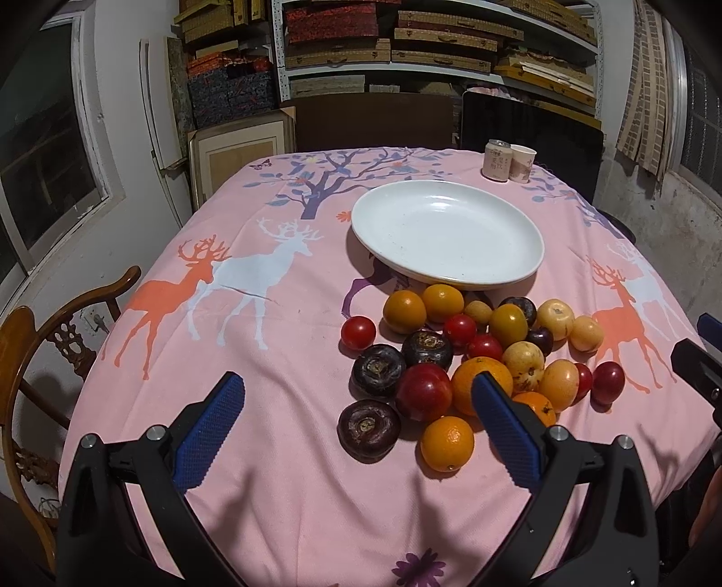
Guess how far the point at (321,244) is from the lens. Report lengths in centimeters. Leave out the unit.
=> 35.8
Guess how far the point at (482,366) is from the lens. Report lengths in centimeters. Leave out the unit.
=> 17.5
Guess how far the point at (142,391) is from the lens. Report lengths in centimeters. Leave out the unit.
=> 19.0
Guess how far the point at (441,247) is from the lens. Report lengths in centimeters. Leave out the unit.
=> 33.4
